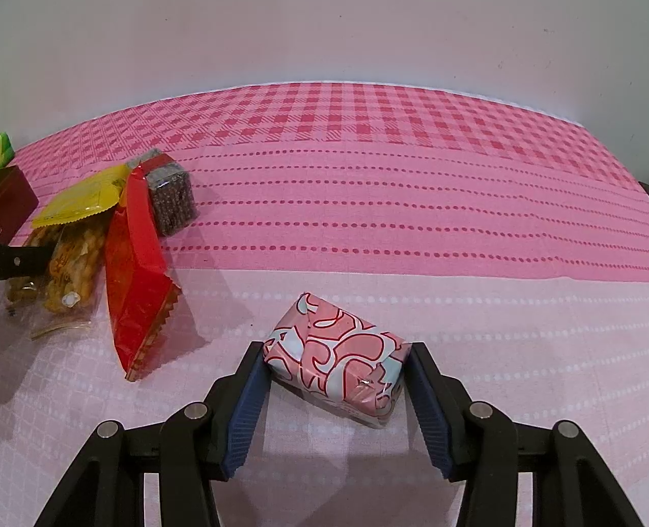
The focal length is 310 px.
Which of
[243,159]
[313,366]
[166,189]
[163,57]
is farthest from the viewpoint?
[163,57]

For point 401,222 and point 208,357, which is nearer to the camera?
point 208,357

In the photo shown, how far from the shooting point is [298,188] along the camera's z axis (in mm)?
200

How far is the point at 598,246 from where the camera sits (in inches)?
6.47

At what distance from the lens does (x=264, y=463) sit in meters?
0.098

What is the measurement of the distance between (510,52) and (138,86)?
1.677 ft

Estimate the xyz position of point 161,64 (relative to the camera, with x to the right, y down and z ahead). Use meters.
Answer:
(-0.225, -0.273, 0.323)

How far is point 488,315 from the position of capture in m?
0.136

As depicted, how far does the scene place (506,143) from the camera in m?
0.251

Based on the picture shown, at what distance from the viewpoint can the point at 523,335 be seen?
5.02 inches

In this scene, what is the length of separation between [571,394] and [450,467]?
0.324ft

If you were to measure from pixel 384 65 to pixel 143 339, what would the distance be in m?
0.383

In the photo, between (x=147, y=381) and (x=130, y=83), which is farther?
(x=130, y=83)

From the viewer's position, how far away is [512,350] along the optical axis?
12.3 centimetres

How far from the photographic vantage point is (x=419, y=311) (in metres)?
0.140

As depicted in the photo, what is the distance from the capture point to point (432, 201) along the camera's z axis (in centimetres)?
19.1

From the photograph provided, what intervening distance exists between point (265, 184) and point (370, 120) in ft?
0.423

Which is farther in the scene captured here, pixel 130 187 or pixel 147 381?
pixel 130 187

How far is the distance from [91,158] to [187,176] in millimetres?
216

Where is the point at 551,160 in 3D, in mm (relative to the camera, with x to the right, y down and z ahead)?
(222, -104, 238)

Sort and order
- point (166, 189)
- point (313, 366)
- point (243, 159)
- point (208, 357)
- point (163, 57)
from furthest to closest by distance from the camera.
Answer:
point (163, 57), point (243, 159), point (166, 189), point (208, 357), point (313, 366)

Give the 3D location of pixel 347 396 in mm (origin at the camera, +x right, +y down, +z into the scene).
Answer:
(8, 44, 97)

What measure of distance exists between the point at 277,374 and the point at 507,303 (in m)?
0.116
